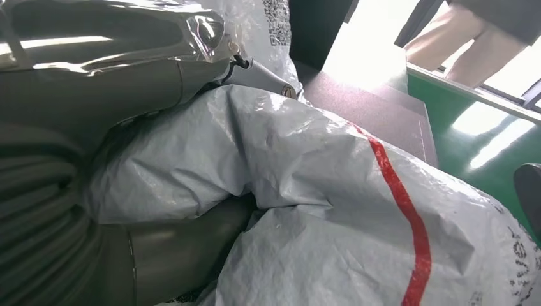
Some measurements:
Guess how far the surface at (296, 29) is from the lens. ~29.2 cm
